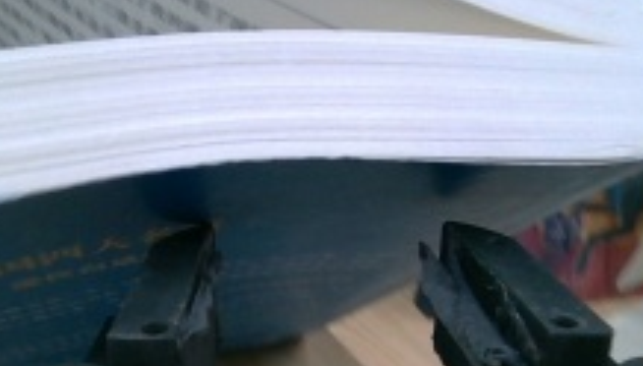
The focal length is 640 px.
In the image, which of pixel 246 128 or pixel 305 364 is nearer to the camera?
pixel 246 128

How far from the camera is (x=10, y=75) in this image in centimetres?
9.2

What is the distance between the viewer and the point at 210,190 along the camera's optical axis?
0.315 ft

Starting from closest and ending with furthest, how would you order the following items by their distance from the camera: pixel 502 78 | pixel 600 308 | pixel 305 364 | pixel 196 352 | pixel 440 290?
pixel 196 352 → pixel 440 290 → pixel 502 78 → pixel 305 364 → pixel 600 308

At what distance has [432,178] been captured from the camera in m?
0.102

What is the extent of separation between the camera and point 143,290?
7.7 centimetres

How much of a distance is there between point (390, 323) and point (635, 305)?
0.500 feet

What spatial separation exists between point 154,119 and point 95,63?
0.49 inches

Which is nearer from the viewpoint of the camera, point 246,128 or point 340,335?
point 246,128

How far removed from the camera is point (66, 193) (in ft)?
0.298

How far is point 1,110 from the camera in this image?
9.0cm

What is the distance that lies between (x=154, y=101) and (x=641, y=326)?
350mm

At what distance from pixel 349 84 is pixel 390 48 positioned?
0.011m

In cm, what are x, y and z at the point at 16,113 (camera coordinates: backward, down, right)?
(-9.0, -1.0, -4.4)

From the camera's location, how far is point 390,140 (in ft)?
0.347

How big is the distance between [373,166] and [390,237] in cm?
4.6

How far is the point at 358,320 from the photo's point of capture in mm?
331

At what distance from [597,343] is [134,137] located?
0.067 m

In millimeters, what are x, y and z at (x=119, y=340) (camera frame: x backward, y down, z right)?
(-67, 17, -22)

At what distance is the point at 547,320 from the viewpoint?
7.4 cm

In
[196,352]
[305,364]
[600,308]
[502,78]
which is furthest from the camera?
[600,308]

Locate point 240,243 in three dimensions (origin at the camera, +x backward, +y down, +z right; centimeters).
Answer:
(-13.3, 1.3, -1.7)

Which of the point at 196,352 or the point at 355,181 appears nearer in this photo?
the point at 196,352
